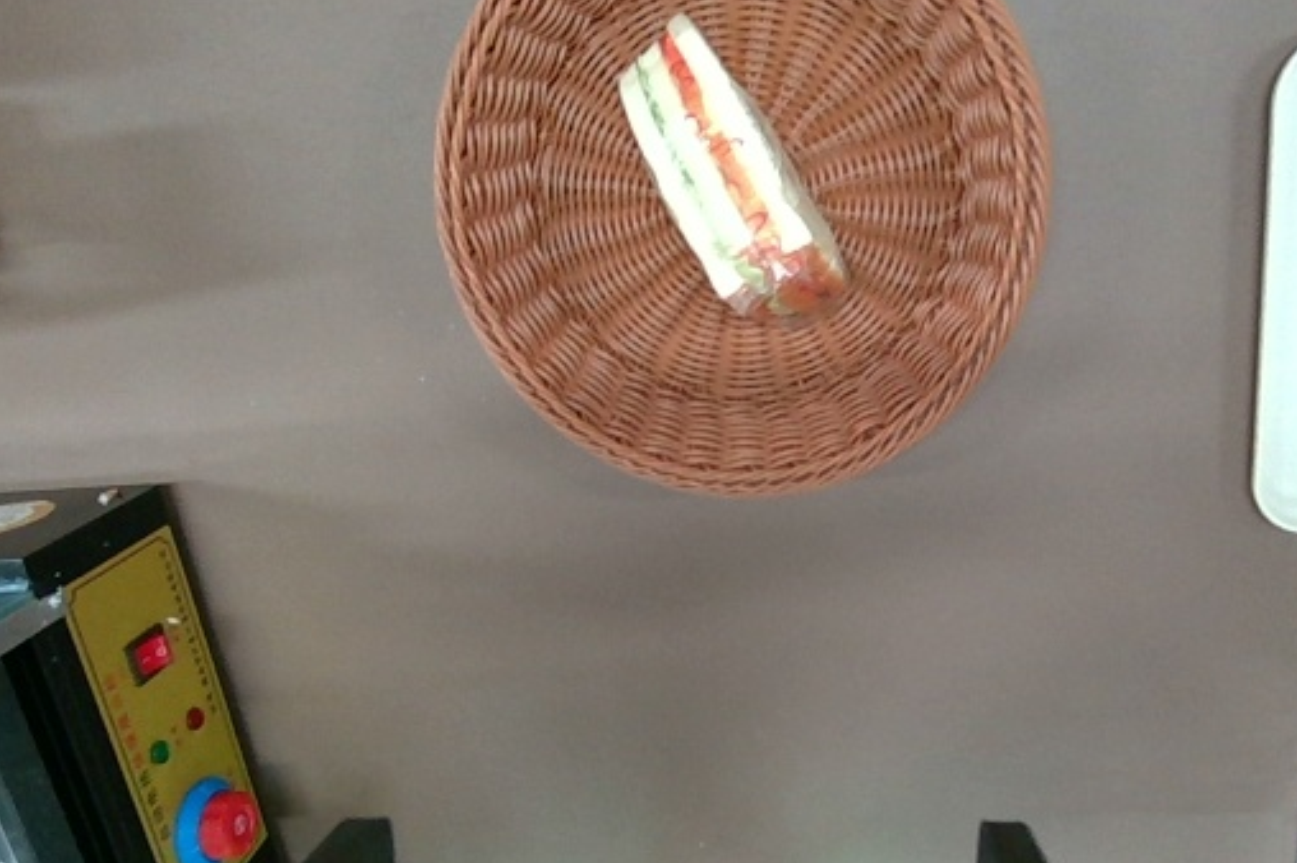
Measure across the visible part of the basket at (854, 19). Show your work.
True size ~ 28.7 cm
Edges: (437, 194), (1045, 194)
Size in the image = 1045 - 437 = 608 px
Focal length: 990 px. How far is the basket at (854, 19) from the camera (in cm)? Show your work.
Distance from the camera = focal length * true size / size in the image = 990 * 28.7 / 608 = 46.7 cm
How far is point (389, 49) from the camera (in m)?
0.501
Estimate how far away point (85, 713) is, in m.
0.516
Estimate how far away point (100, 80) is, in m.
0.512
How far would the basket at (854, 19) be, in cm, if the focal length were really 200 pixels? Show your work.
Distance from the camera = focal length * true size / size in the image = 200 * 28.7 / 608 = 9.4 cm
